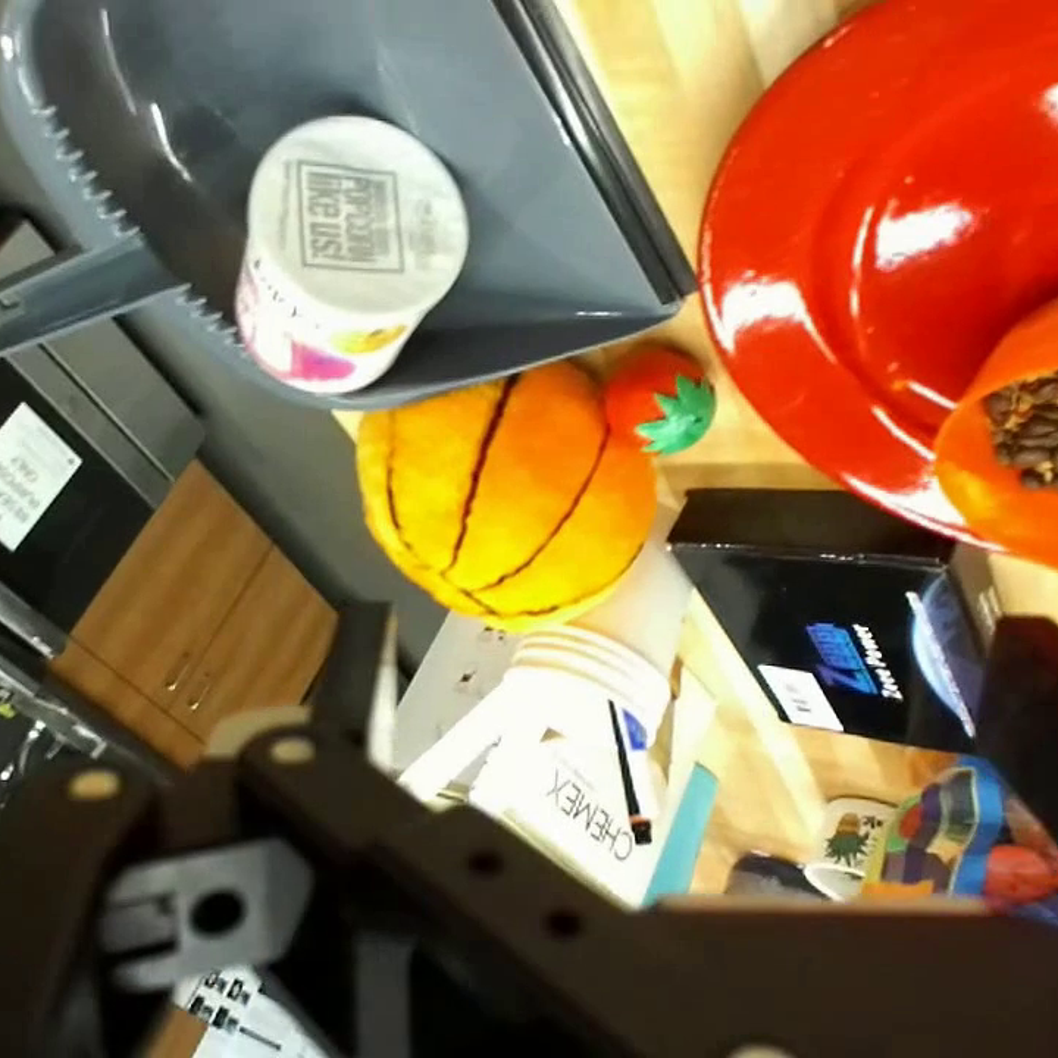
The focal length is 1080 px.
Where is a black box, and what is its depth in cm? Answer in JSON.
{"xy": [830, 617], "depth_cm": 51.2}
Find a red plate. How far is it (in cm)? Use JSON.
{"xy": [963, 147], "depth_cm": 32.5}
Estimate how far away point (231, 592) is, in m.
2.710
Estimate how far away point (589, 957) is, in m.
0.082
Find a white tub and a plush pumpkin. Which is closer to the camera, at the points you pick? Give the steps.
White tub: at (360, 221), depth ≈ 38.3 cm
Plush pumpkin: at (507, 501), depth ≈ 44.3 cm
Depths: 38.3 < 44.3
Closer to the camera: white tub
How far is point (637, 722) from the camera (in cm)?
51.1
